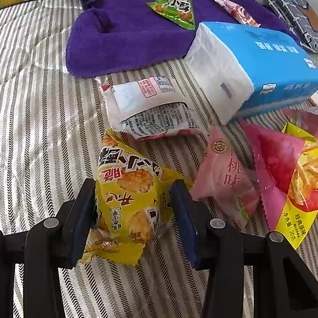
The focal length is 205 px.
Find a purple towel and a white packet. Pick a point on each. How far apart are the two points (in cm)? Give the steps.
Purple towel: at (130, 39), depth: about 17.0 cm
White packet: at (150, 109), depth: about 15.2 cm
Difference across the image: about 6.8 cm
Depth difference = 17.0 - 15.2 = 1.8 cm
Distance = sqrt(difference across the image^2 + depth difference^2) = sqrt(6.8^2 + 1.8^2) = 7.0 cm
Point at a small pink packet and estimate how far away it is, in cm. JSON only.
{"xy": [230, 6], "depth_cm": 27.1}
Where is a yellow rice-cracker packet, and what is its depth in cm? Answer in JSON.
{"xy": [130, 199], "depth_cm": 9.5}
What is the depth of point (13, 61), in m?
0.196
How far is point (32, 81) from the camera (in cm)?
18.3
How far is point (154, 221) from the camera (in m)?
0.090
